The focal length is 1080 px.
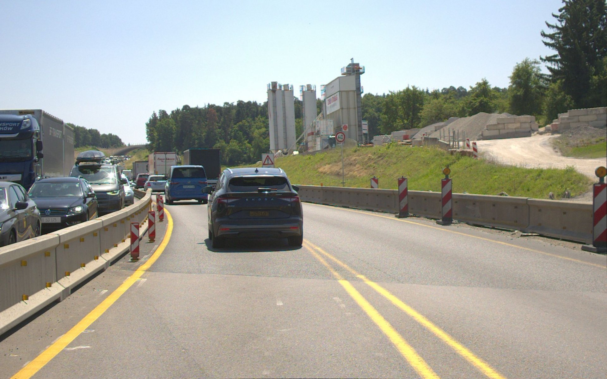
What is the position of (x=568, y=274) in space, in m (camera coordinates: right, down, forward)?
(3.77, 1.25, 15.31)

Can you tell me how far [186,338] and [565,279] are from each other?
6524mm

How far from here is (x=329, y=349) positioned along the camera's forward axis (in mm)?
9379

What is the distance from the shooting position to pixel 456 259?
18.4m

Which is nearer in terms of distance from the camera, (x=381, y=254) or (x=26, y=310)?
(x=26, y=310)

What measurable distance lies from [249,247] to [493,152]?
55568 millimetres

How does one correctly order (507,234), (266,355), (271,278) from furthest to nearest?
(507,234)
(271,278)
(266,355)

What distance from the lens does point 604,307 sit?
1199 cm

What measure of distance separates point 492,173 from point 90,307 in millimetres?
51671

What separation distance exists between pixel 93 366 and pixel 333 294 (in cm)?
533

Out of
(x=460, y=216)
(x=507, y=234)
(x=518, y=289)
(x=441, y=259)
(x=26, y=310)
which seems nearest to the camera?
(x=26, y=310)

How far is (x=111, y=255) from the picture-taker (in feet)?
57.8

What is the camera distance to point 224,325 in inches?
431

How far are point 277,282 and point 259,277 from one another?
2.67 ft

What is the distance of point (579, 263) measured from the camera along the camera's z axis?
1688 cm

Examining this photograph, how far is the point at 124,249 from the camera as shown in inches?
761

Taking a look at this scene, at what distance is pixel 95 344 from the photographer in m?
9.85

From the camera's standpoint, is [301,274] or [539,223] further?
[539,223]

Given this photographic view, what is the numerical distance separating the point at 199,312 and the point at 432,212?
21036 mm

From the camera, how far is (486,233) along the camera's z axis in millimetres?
24577

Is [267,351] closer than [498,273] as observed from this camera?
Yes

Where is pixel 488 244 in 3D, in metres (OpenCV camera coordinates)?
(3.70, 1.16, 21.38)

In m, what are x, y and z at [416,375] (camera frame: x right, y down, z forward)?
(0.86, 1.41, 8.05)
